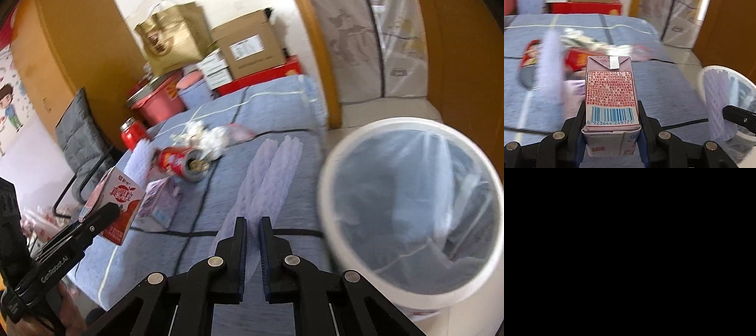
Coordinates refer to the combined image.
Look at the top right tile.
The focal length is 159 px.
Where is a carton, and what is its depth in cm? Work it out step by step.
Pixel: (611, 97)
Opposite edges: (585, 106), (638, 106)
Size in the image = 638 - 585 = 53 px
Actual size: about 3.3 cm
Distance = focal length * actual size / size in the image = 159 * 3.3 / 53 = 9.9 cm
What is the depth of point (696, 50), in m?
1.486
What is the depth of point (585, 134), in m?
0.083
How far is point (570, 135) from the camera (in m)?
0.077
